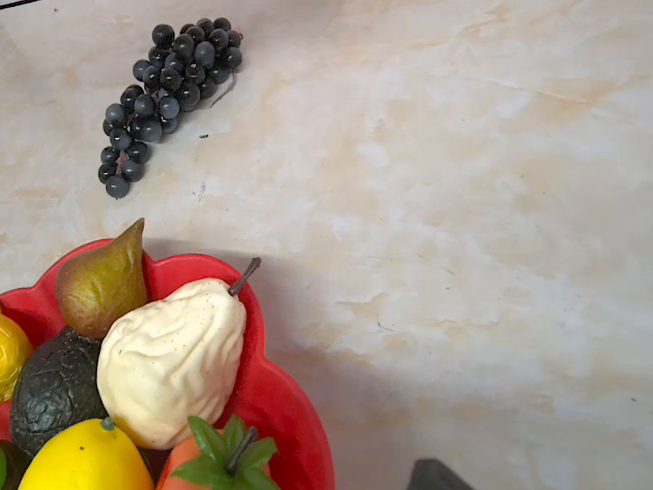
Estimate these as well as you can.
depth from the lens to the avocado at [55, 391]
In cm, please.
That's 21.0 centimeters.
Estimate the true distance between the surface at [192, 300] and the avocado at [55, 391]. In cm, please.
Just about 9.1 centimeters.
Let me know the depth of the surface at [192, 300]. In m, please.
The camera is 0.206 meters from the surface at [192, 300].
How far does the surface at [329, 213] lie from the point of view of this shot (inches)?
Estimated at 12.4 inches.
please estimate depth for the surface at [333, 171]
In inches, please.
Estimated at 13.1 inches.
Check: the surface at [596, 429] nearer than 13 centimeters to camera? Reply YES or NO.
NO.
